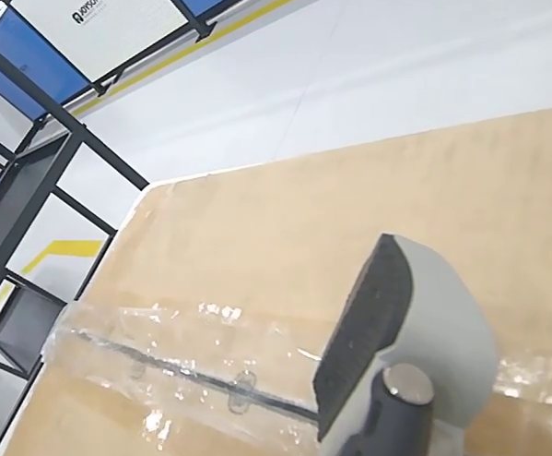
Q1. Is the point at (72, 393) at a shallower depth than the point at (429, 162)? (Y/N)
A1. N.

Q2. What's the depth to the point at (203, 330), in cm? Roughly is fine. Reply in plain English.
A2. Maybe 19 cm.

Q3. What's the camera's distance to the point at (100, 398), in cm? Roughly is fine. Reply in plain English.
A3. Around 20 cm.

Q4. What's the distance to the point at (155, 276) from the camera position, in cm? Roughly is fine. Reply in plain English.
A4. Maybe 23 cm.

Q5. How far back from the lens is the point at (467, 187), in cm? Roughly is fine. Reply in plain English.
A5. Roughly 16 cm from the viewpoint.

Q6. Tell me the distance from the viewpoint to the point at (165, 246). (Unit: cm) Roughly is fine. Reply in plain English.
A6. 25 cm, roughly.

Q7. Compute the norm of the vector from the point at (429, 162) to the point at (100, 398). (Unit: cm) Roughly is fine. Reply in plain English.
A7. It comes to 18 cm.

